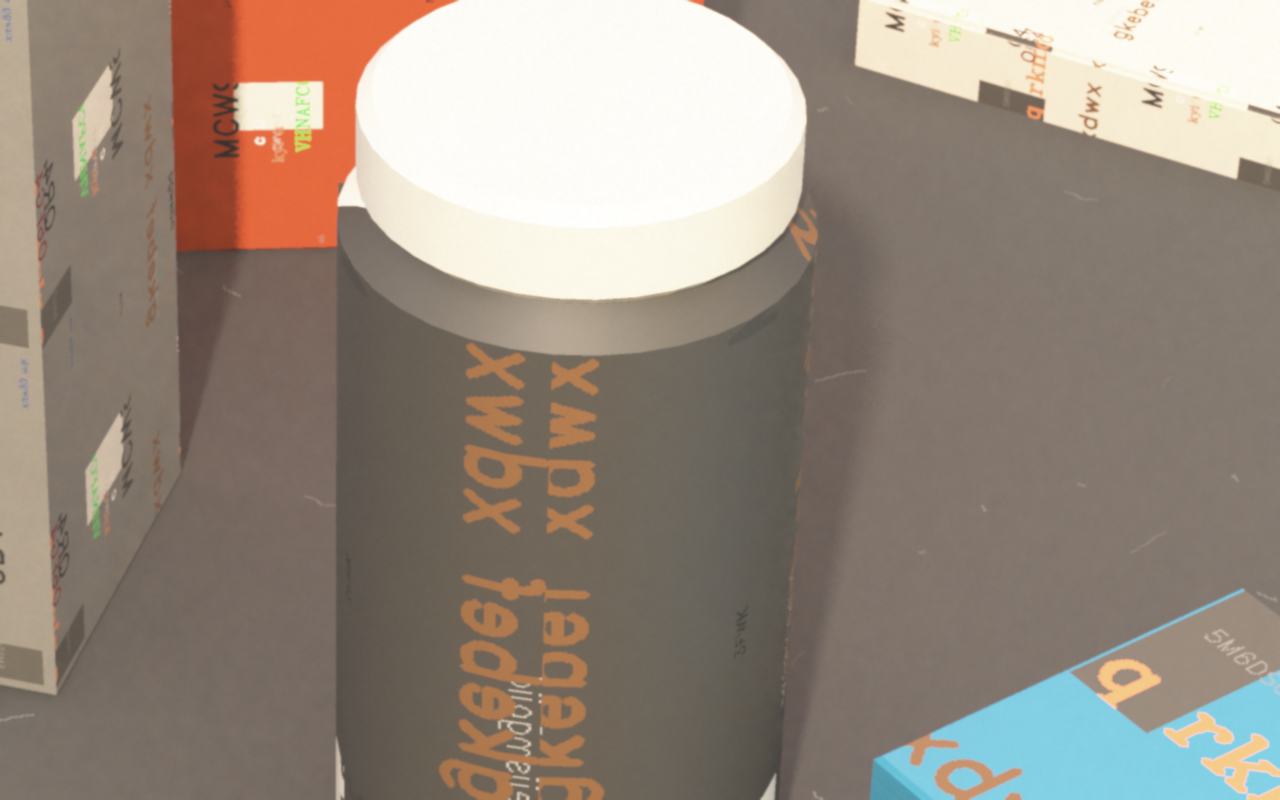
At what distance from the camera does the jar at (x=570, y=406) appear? 625 millimeters
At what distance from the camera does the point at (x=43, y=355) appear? 702 millimeters
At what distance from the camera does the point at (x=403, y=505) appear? 645 millimeters
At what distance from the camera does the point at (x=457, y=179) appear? 616 millimeters
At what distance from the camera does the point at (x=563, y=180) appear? 616 millimeters
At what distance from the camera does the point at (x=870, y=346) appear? 824 millimeters
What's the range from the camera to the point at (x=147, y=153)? 737 millimeters
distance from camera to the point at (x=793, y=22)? 911 millimeters
